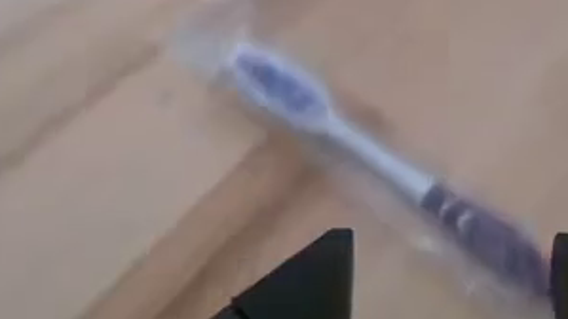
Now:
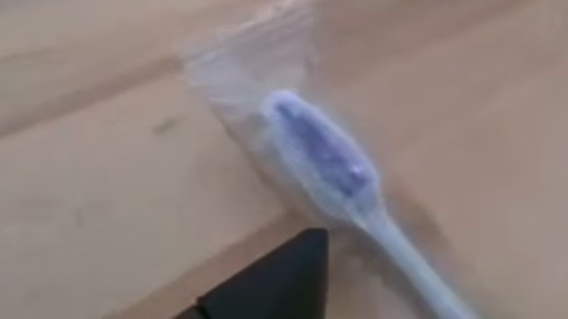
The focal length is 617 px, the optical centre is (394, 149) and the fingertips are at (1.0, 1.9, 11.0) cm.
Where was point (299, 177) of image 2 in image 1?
[267, 107]
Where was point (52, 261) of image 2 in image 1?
[113, 209]
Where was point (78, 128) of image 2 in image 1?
[104, 113]
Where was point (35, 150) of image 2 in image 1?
[79, 137]
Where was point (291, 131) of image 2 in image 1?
[252, 77]
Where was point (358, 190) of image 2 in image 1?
[309, 107]
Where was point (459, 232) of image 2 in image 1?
[399, 113]
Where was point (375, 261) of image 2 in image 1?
[335, 152]
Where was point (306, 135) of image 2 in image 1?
[263, 77]
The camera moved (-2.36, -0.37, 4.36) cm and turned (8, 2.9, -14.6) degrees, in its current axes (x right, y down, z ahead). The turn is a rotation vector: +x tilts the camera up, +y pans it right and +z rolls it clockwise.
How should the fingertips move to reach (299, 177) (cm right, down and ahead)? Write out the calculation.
In image 1: (267, 107)
Lens distortion: small
Corrected for the turn = (267, 107) rotated by (-8, -2.9, 14.6) degrees = (239, 157)
Disparity in x = 239 − 299 = -60 px
Pixels from centre = 239 − 394 = -155 px
Depth = (focal length × move right − pixels from centre × move ahead) / disparity = (617 × (-2.36) − (-155) × 4.36) / (-60) = (-1456.12 − (-675.8)) / (-60) = -780.32 / (-60) = 13.0 cm
Right of the camera = (x − centre x) × depth / focal length = (299 − 394) × 13.0 / 617 = -2.0 cm
Down from the camera = (y − centre y) × depth / focal length = (177 − 149) × 13.0 / 617 = 0.6 cm
Offset = (right, down, depth) − fingertips = (-2.0, 0.6, 13.0) − (1.0, 1.9, 11.0) = (-3.0, -1.3, 2.0) cm
If I closed now, would that point be between the fingertips? no
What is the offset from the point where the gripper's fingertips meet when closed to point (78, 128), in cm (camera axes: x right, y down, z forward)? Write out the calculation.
In image 1: (104, 113)
Lens distortion: small
Corrected for the turn = (104, 113) rotated by (-8, -2.9, 14.6) degrees = (75, 121)
Disparity in y = 121 − 128 = -7 px, too small to triangulate
Depth by eye ≈ 12.4 cm
Right of the camera = (x − centre x) × depth / focal length = (78 − 394) × 12.4 / 617 = -6.4 cm
Down from the camera = (y − centre y) × depth / focal length = (128 − 149) × 12.4 / 617 = -0.4 cm
Offset = (right, down, depth) − fingertips = (-6.4, -0.4, 12.4) − (1.0, 1.9, 11.0) = (-7.4, -2.3, 1.4) cm
If I closed now, would that point be between the fingertips? no
